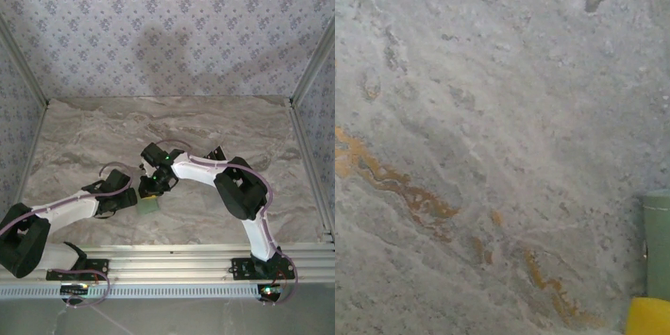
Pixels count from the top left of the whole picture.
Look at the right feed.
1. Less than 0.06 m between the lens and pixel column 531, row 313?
Nope.
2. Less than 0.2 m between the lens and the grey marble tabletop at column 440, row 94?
Yep.
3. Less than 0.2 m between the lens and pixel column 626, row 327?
Yep.
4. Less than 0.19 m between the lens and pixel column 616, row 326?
Yep.
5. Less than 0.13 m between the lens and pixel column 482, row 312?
Yep.
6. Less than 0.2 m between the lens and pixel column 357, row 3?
Yep.
